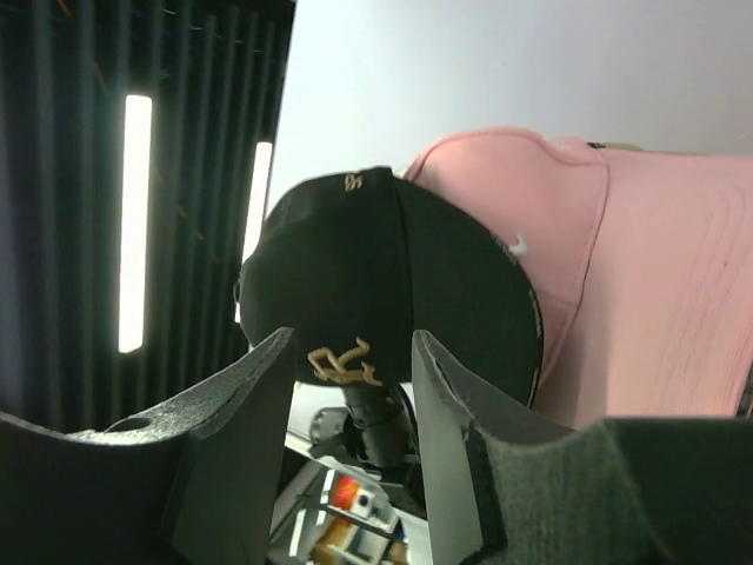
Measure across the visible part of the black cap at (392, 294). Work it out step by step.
Real span ≈ 12.7 cm
Opposite edges: (384, 383), (403, 180)
Apparent span = √((403 − 384)² + (383 − 180)²) = 204 px
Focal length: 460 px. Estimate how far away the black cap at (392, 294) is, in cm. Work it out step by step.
Depth = focal length × real span ÷ apparent span = 460 × 12.7 ÷ 204 = 28.6 cm
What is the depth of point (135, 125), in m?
1.969
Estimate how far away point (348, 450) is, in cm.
50.0
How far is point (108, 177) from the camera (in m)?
1.969
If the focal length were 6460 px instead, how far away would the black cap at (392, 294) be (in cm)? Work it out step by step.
Depth = focal length × real span ÷ apparent span = 6460 × 12.7 ÷ 204 = 402.2 cm
